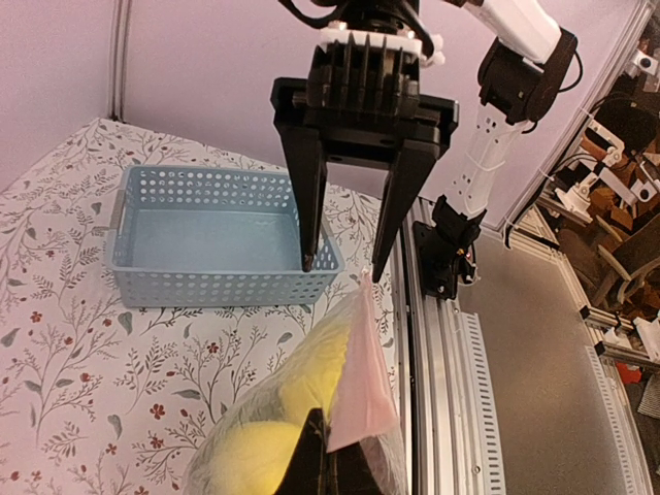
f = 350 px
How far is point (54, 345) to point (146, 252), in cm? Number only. 19.1
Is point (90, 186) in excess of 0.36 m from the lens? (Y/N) Y
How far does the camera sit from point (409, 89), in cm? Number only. 9.7
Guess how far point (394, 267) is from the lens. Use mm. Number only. 611
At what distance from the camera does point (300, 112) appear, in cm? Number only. 17.8
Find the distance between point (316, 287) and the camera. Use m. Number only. 0.458
